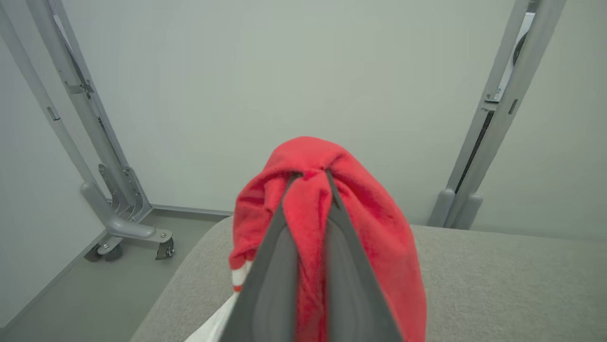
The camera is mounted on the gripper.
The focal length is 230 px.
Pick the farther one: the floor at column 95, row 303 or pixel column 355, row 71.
the floor at column 95, row 303
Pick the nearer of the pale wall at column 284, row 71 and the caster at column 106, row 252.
the pale wall
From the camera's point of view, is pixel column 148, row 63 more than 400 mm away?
yes
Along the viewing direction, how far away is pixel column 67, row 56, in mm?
536 mm
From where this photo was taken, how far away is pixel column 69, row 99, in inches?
22.2 in
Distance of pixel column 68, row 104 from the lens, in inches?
22.1 in
